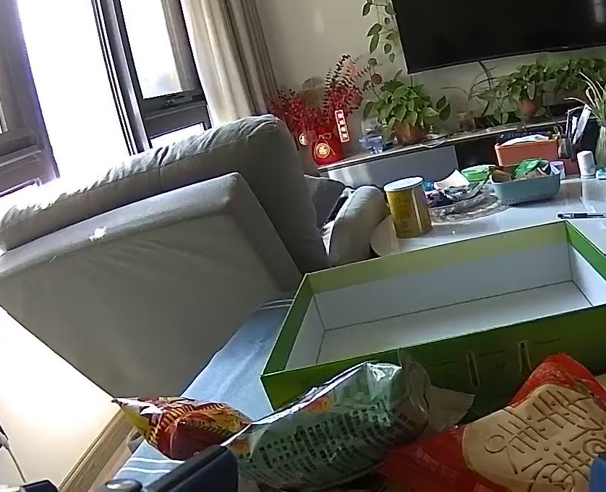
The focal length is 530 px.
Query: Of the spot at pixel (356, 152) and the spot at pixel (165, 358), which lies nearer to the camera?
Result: spot at pixel (165, 358)
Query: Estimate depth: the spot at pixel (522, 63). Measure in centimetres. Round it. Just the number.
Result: 243
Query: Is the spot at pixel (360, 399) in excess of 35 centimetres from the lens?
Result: No
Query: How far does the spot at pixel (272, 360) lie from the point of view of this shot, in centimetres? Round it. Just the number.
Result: 39
